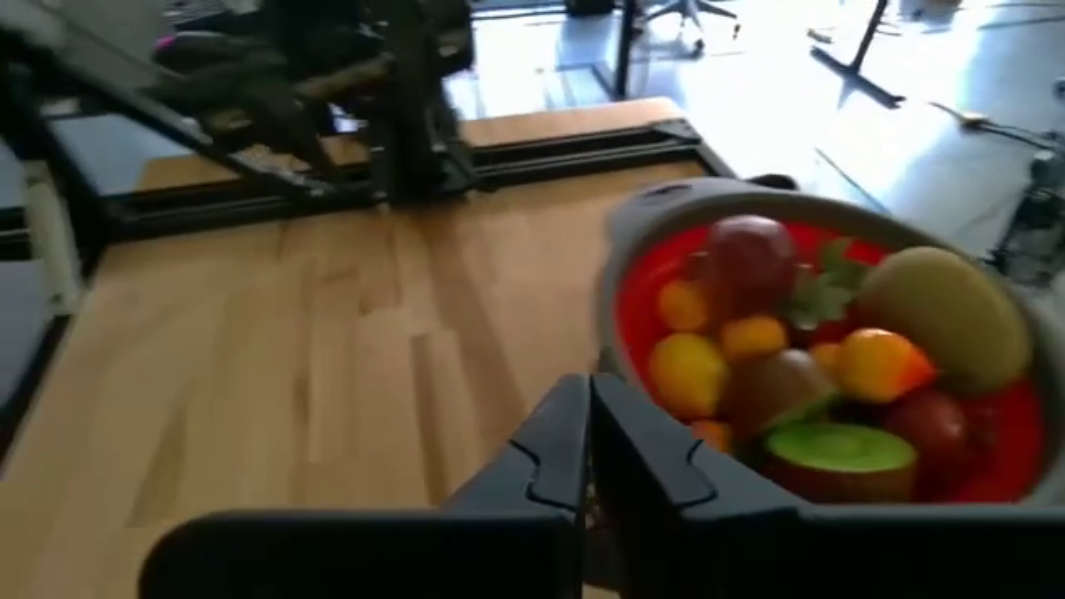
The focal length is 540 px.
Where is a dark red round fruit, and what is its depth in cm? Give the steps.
Pixel: (752, 257)
Edges: (742, 217), (758, 313)
Size in pixels = √((758 - 742)² + (313 - 217)²) = 97 px
True size ≈ 4.7 cm
Distance = focal length × true size / size in pixels = 540 × 4.7 / 97 = 26.2 cm
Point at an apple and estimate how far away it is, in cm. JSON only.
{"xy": [926, 418], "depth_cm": 21.5}
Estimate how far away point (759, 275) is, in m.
0.249
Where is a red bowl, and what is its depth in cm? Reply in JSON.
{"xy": [1007, 473], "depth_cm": 20.3}
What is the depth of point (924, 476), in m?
0.211
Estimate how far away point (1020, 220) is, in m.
1.515
